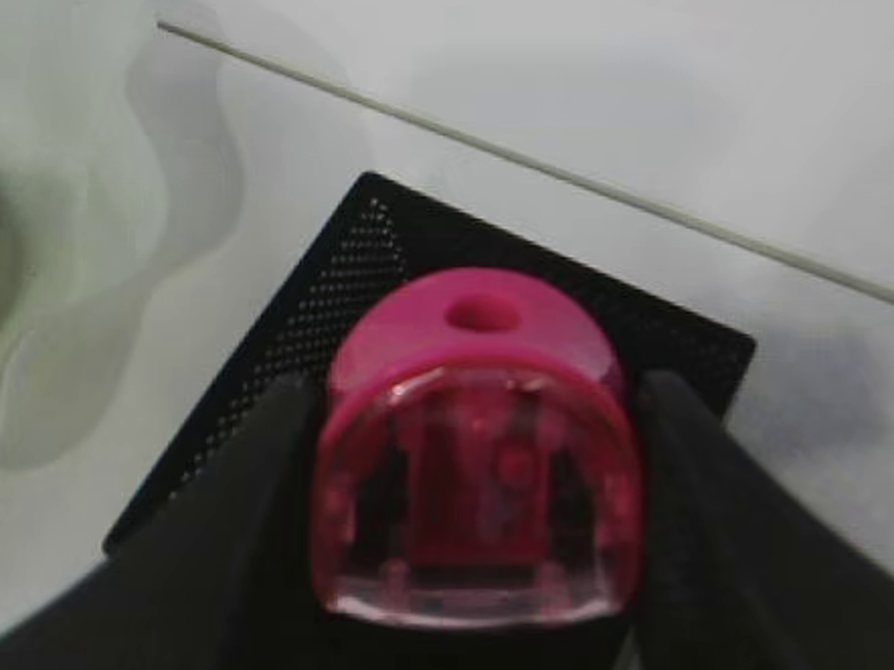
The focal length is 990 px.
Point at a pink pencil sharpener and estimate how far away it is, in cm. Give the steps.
Location: (476, 448)
Edges: (475, 268), (475, 628)
Apparent span = 628 - 268 = 360 px
Physical span ~ 3.7 cm
Distance = focal length * physical span / apparent span = 990 * 3.7 / 360 = 10.2 cm
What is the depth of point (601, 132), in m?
0.300
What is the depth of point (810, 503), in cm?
23.8
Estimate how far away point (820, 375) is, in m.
0.254
